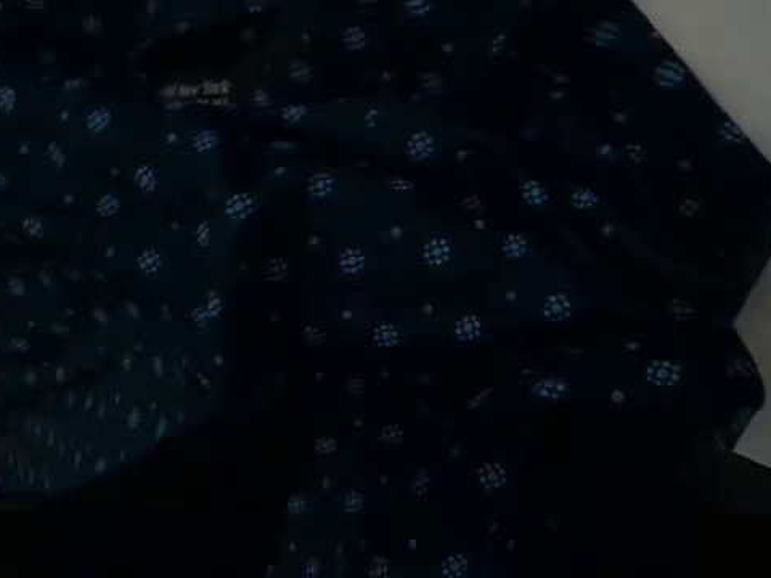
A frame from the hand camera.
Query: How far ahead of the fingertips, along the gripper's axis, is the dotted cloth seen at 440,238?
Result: 0.9 inches
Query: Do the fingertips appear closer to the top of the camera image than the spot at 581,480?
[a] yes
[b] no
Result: a
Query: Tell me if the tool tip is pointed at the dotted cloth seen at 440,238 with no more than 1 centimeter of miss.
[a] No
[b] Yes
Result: a
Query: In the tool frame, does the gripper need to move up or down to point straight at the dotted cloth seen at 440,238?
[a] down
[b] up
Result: b
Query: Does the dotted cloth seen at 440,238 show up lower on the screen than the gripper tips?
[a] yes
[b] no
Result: b
